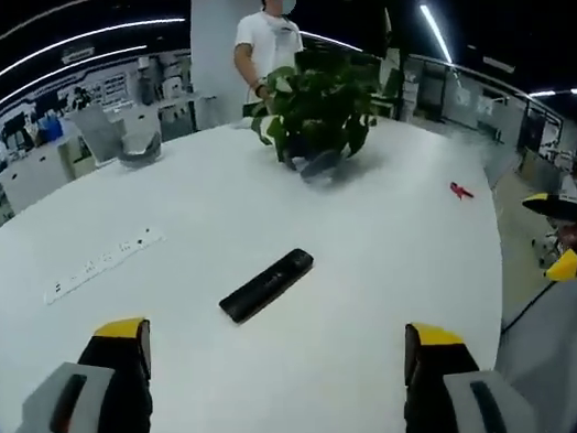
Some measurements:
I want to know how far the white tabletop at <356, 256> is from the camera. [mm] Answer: 364
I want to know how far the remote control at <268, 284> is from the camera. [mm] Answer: 306
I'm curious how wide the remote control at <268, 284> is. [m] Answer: 0.041
